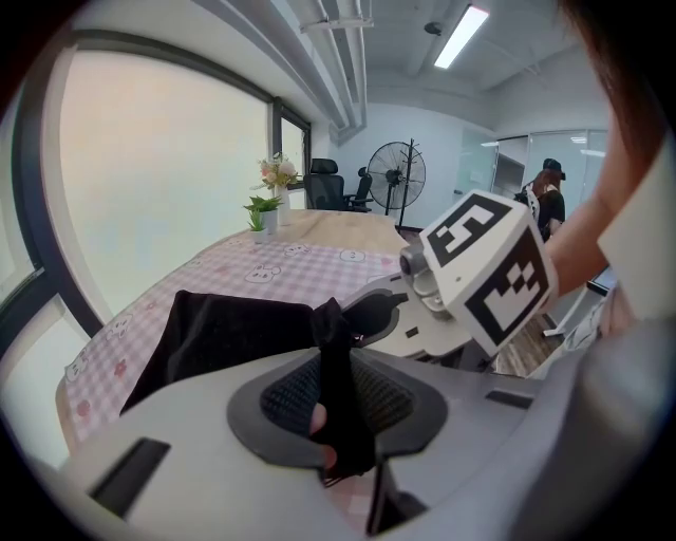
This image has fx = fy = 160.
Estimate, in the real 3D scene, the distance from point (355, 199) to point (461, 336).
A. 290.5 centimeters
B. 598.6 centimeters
A. 290.5 centimeters
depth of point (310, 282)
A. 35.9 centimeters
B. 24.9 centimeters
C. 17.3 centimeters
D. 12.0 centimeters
A. 35.9 centimeters
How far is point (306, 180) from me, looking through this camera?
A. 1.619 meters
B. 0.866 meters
A. 1.619 meters
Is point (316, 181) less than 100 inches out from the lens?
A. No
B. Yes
B. Yes
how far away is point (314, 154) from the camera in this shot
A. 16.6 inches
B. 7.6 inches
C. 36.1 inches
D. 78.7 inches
D. 78.7 inches
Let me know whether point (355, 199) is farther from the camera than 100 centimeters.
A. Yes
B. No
A. Yes
